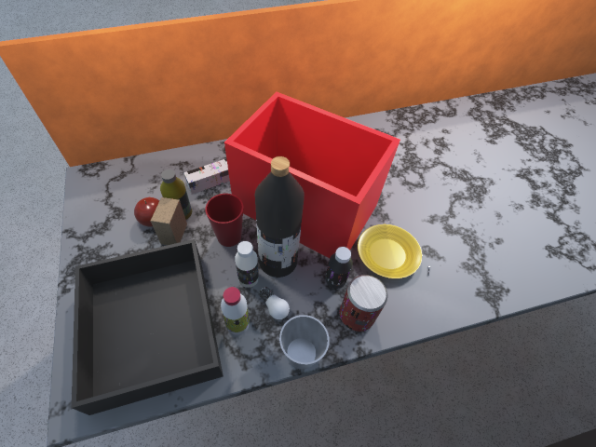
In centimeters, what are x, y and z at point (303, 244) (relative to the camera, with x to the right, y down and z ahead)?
(1.0, 4.9, 88.0)

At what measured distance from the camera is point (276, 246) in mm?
723

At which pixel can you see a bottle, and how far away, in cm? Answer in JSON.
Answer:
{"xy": [278, 219], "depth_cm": 65.1}

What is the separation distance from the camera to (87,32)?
0.797 metres

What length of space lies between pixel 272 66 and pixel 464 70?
639mm

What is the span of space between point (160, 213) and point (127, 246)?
0.138 meters

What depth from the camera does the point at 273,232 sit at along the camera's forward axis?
68.5 cm

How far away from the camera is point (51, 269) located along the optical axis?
169.0cm

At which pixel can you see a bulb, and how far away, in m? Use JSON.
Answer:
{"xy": [275, 304], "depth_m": 0.748}

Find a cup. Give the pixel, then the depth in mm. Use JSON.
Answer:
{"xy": [304, 341], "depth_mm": 745}

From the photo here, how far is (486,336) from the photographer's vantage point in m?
1.637

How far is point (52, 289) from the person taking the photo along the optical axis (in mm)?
1634

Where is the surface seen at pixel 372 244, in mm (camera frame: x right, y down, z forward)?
(173, 49, 888)

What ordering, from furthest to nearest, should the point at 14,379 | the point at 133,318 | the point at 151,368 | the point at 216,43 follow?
the point at 14,379
the point at 216,43
the point at 133,318
the point at 151,368

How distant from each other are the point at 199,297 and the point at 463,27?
1027 millimetres

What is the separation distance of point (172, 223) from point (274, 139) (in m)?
0.329

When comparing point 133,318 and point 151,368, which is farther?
point 133,318

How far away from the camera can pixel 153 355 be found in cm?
71.0

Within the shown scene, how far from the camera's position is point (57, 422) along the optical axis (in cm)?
63.6

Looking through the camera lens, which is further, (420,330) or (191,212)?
(191,212)
